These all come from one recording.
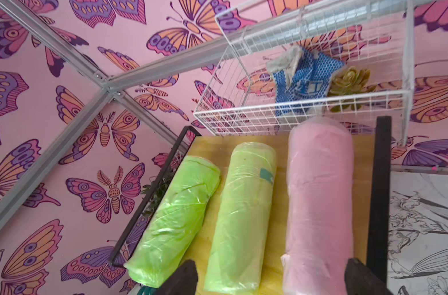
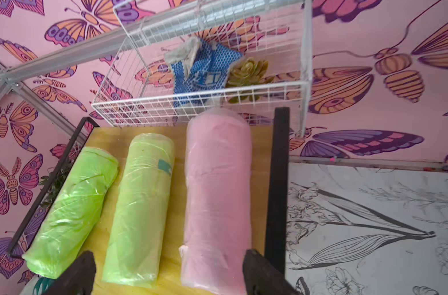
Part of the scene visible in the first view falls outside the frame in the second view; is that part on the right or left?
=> Left
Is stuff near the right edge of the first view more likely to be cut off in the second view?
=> No
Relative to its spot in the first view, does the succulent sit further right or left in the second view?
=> Left
